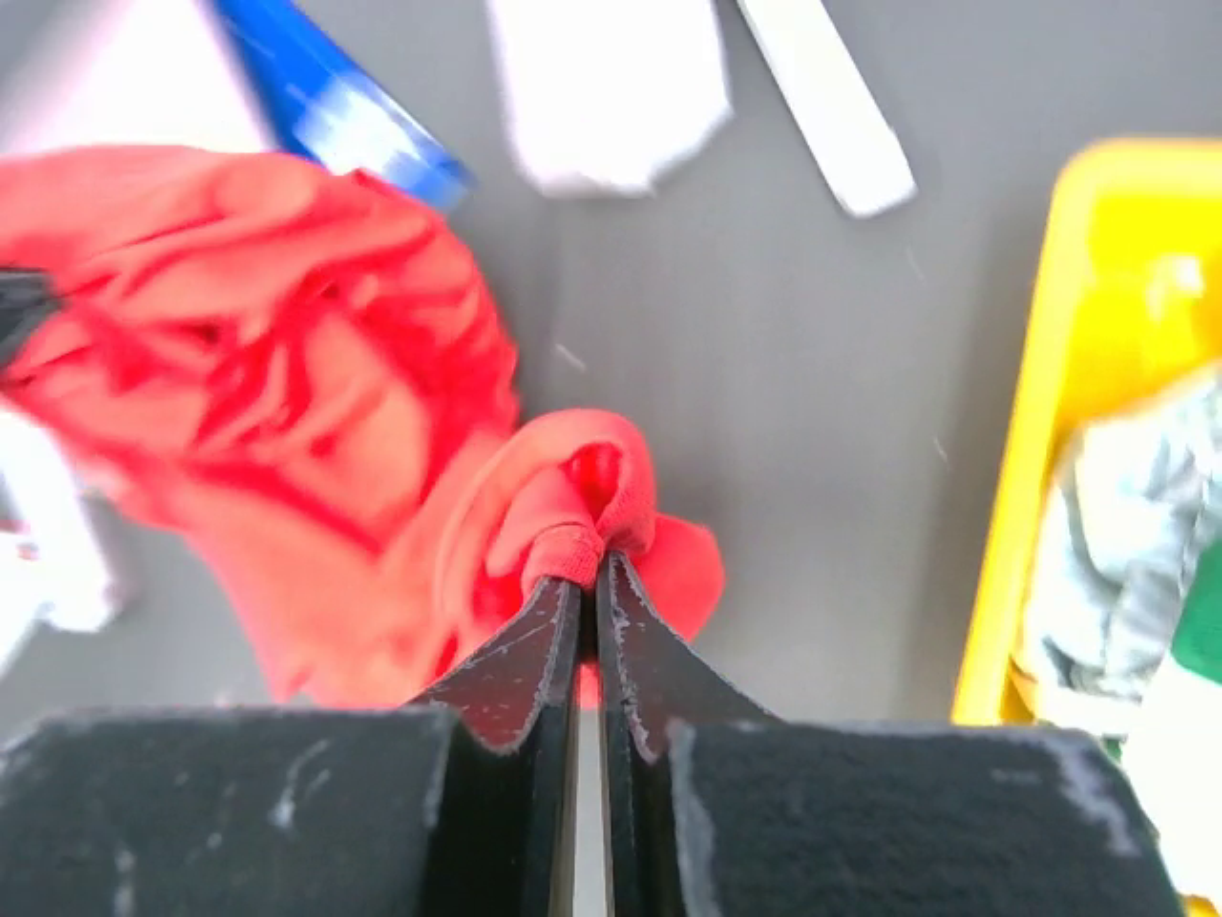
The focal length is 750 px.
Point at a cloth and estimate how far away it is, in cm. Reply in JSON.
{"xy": [1135, 497], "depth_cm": 24.4}
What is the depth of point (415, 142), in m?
0.44
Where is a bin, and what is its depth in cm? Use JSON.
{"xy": [1121, 314], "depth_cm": 30.2}
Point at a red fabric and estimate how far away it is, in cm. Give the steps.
Pixel: (277, 354)
Endpoints: (191, 542), (481, 278)
Size in the image = sqrt((481 - 191)^2 + (542 - 278)^2) = 392 px
True size: about 16.1 cm
Depth = focal length * true size / size in the image = 750 * 16.1 / 392 = 30.8 cm
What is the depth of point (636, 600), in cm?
11.3
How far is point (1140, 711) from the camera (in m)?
0.22
